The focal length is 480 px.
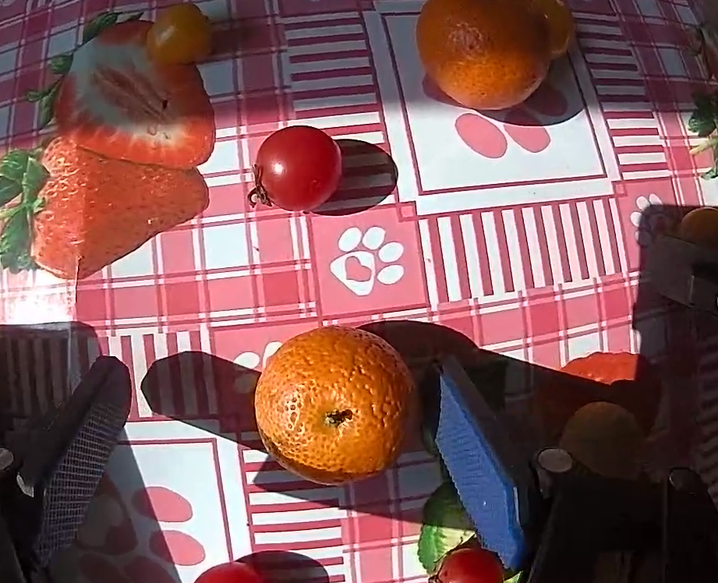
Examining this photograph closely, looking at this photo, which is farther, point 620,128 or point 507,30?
point 620,128

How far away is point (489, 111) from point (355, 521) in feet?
0.406

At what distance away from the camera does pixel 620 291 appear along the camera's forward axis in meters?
0.135

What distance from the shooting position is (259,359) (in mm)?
124

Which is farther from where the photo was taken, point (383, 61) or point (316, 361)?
point (383, 61)

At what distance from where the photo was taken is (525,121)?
13.6cm

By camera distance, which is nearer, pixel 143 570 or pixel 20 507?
pixel 20 507

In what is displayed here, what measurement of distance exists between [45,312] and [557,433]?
0.502ft

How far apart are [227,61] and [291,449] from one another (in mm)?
110

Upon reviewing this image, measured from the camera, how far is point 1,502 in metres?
0.056

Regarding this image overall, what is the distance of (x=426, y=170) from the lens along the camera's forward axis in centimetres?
13.2

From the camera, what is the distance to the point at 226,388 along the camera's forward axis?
0.123 m

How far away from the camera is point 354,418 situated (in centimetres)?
9.6

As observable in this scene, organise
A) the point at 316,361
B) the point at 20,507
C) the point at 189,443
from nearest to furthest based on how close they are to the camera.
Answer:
the point at 20,507 < the point at 316,361 < the point at 189,443

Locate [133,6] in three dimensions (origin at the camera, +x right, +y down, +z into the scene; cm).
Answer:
(-7.2, -9.4, 12.6)

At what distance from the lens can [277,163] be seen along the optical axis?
0.110 metres

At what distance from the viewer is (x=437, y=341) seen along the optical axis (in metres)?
0.129

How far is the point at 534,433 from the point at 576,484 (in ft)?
0.183

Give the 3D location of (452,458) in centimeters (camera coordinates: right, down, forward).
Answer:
(2.2, 3.7, 10.3)

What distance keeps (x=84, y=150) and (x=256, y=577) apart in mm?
131

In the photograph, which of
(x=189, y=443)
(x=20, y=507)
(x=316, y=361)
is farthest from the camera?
(x=189, y=443)

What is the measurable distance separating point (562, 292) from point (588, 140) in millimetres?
50

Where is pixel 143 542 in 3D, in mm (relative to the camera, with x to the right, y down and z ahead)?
(-58, 75, 117)
